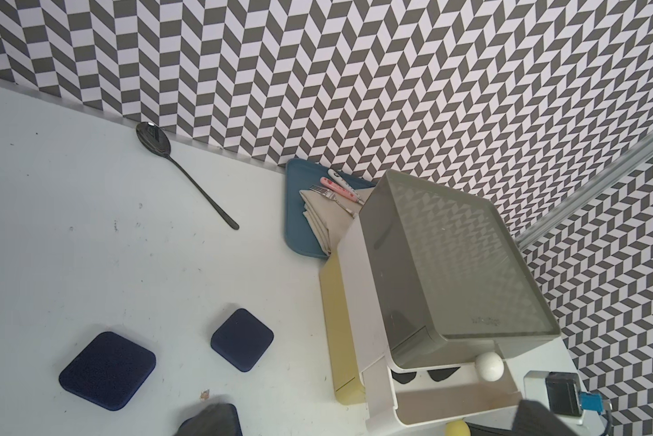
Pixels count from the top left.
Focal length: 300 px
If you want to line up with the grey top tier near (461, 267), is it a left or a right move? Right
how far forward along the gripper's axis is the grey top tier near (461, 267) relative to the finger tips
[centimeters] Approximately 22.5 centimeters
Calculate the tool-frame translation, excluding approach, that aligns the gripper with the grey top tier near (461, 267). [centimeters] Right 11.4 centimeters / down 8.9 centimeters
